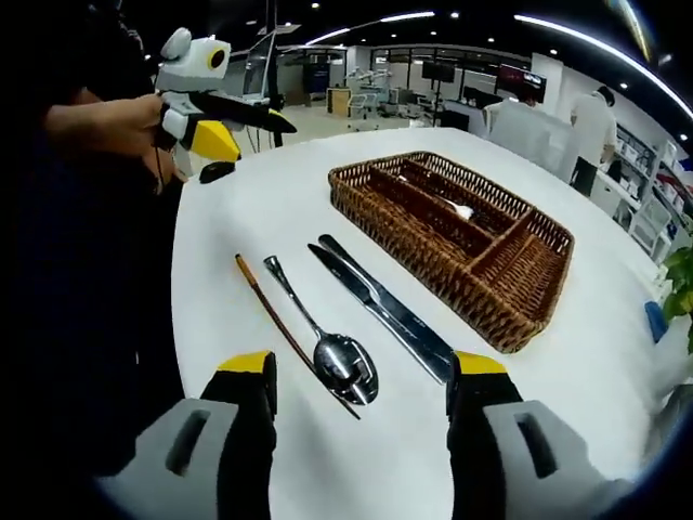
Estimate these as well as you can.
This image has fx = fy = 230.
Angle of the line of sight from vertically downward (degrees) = 45 deg
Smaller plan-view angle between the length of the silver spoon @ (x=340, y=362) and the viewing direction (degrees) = 41 deg
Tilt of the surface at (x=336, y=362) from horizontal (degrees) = 2 deg
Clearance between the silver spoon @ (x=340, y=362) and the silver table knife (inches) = 1.3 inches
